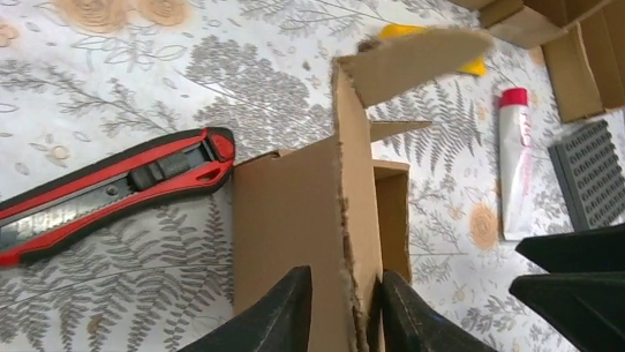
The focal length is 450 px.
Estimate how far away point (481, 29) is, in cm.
49.3
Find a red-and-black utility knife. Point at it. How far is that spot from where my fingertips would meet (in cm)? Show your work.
Where the fingertips would meet: pixel (345, 281), depth ≈ 14.9 cm
Red-and-black utility knife: pixel (186, 164), depth ≈ 25.9 cm
Forward = object depth - fingertip depth = 25.9 - 14.9 = 11.0 cm
Right of the fingertips ≈ -9.2 cm
Down from the fingertips ≈ -5.4 cm
Total distance = sqrt(forward^2 + right^2 + down^2) = sqrt(11.0^2 + (-9.2)^2 + (-5.4)^2) = 15.3 cm
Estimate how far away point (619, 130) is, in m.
0.687
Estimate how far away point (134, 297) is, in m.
0.251
